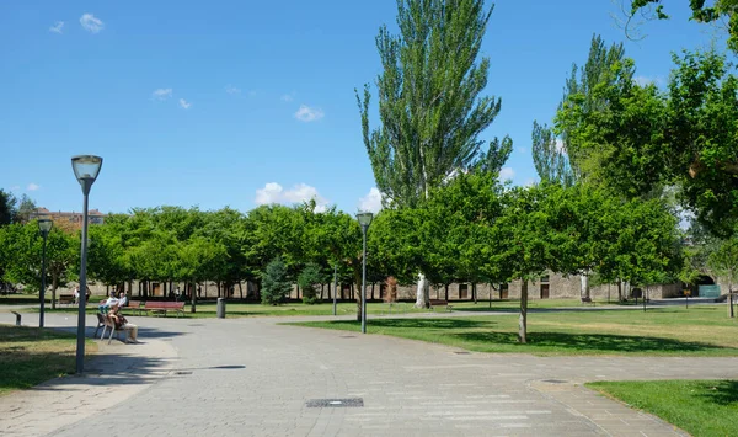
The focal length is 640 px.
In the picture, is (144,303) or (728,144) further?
(144,303)

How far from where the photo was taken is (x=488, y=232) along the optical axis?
1788cm

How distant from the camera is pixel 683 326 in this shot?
2814 cm

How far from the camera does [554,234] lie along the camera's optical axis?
17.4 meters

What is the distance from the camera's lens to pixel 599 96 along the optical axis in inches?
436

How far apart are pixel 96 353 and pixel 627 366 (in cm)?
1254

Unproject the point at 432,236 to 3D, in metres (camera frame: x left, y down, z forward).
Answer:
(-1.95, 0.57, 19.83)

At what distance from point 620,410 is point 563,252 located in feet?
28.9

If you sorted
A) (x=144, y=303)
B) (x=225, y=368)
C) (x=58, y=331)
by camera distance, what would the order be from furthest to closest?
(x=144, y=303)
(x=58, y=331)
(x=225, y=368)

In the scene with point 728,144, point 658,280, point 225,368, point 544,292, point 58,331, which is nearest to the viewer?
point 728,144

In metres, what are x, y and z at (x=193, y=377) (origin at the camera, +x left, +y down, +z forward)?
(3.34, 3.02, 12.25)

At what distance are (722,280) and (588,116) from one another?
3357cm

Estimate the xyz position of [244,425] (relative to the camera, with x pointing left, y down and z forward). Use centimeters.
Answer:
(156, 258, 803)

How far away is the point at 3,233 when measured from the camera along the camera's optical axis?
130 ft

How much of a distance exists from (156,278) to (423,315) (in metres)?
24.6

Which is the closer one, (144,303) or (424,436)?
(424,436)

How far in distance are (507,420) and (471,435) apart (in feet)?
3.35

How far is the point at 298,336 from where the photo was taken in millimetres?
21469

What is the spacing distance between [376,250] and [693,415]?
59.7 feet

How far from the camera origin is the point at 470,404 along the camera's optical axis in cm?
940

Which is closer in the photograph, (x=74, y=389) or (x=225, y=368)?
(x=74, y=389)

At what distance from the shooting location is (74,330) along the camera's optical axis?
23.3m

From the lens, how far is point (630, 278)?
17734 mm
